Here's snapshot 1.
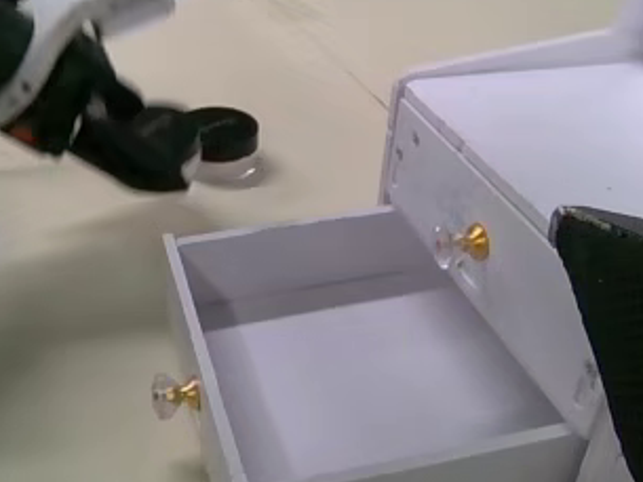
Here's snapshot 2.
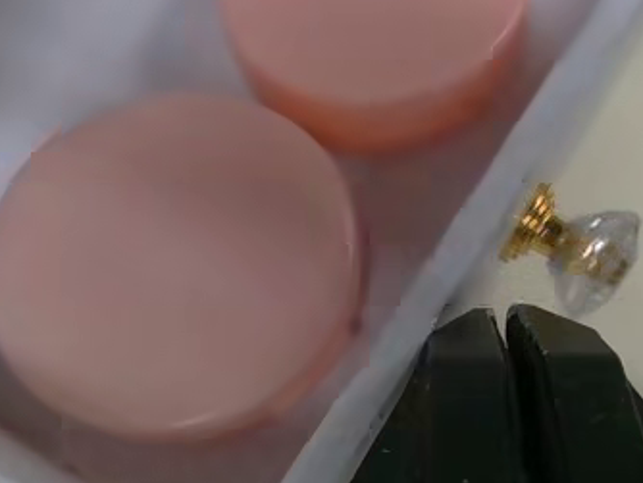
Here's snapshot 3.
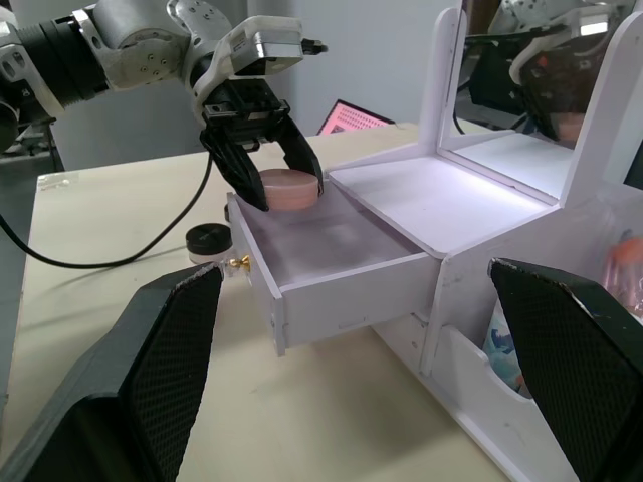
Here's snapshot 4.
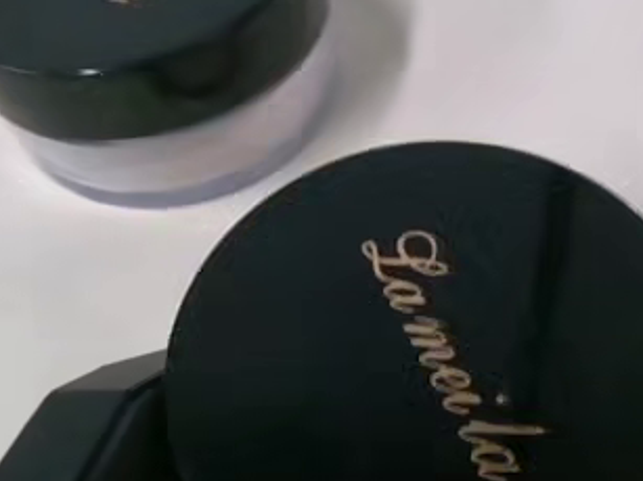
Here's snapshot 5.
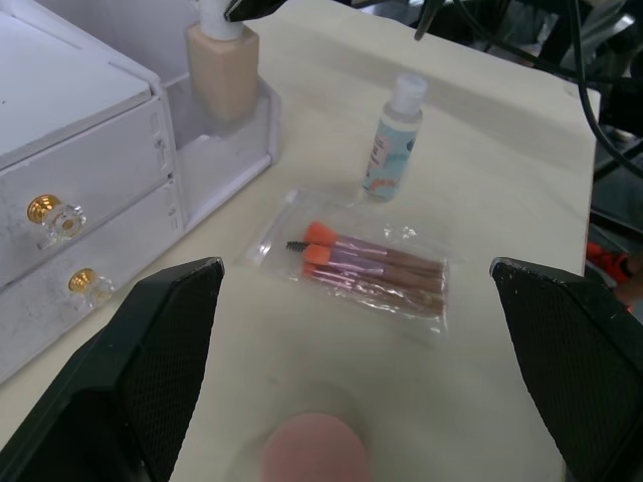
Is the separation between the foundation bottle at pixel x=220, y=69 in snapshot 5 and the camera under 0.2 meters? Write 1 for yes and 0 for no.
0

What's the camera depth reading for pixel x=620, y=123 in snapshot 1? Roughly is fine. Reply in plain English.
The depth of pixel x=620, y=123 in snapshot 1 is 0.33 meters.

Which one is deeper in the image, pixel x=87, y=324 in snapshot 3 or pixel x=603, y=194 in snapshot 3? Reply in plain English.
Between pixel x=87, y=324 in snapshot 3 and pixel x=603, y=194 in snapshot 3, the one that lies farther from the camera is pixel x=87, y=324 in snapshot 3.

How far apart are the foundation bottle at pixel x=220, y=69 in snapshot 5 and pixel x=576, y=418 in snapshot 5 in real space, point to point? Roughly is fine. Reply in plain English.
distance from the foundation bottle at pixel x=220, y=69 in snapshot 5 to pixel x=576, y=418 in snapshot 5 is roughly 0.27 meters

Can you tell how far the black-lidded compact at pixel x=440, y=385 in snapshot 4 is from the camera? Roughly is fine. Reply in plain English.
Measured from the camera, the black-lidded compact at pixel x=440, y=385 in snapshot 4 is 0.07 meters away.

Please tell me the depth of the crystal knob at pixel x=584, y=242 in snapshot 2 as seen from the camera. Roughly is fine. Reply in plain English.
The picture puts the crystal knob at pixel x=584, y=242 in snapshot 2 at a depth of 0.09 meters.

